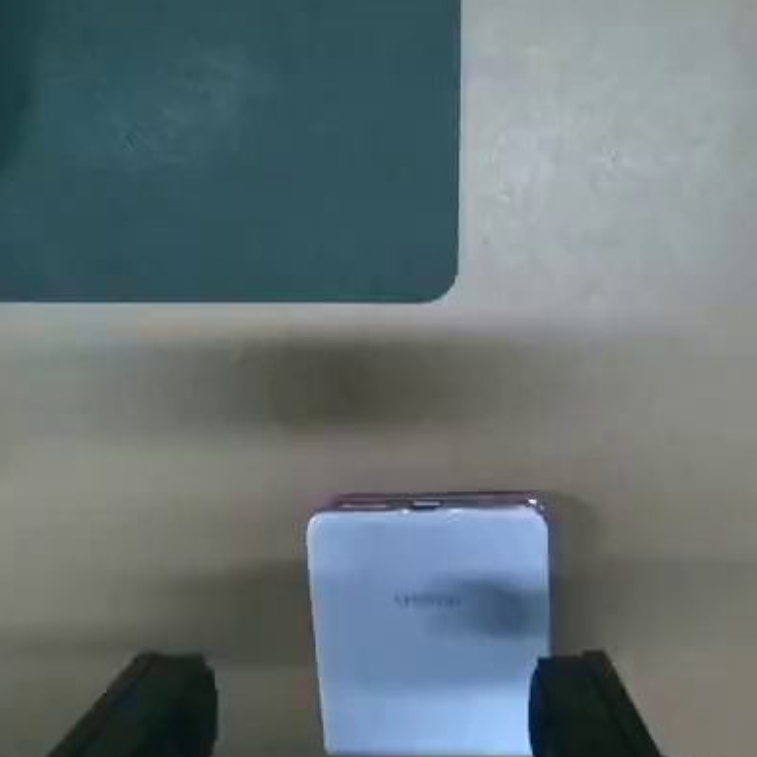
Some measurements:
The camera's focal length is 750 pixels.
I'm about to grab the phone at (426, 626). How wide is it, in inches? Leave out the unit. 2.9
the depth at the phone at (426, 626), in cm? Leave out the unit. 23.2
